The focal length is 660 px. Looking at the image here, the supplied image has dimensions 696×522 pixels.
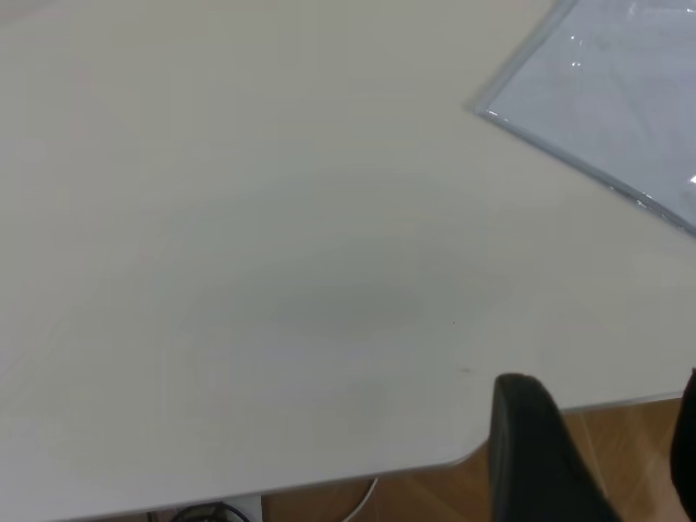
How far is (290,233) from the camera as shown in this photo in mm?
530

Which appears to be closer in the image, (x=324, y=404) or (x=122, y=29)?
(x=324, y=404)

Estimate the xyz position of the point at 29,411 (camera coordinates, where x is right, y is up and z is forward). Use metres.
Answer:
(-0.230, -0.101, 0.475)

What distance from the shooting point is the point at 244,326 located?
1.634 feet

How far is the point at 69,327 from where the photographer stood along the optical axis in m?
0.50

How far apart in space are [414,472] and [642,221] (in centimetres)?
26.6

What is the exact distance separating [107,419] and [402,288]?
0.23 meters

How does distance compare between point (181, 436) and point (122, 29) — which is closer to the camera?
point (181, 436)

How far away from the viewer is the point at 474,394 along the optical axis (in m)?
0.47

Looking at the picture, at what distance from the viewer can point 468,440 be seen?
0.46 meters

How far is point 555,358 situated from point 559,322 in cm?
2.8

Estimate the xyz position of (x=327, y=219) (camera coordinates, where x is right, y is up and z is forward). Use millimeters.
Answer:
(-22, 40, 534)

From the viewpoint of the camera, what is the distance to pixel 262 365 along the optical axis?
0.48m

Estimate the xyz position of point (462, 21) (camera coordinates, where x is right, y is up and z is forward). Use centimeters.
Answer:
(9.8, 22.8, 61.5)

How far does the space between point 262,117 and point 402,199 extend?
0.473 feet

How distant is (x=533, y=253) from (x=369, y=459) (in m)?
0.20

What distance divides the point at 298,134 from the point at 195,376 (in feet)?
0.73

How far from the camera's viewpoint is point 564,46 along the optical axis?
601 mm

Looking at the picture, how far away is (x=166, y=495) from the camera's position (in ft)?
1.47

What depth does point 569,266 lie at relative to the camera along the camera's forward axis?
0.51m
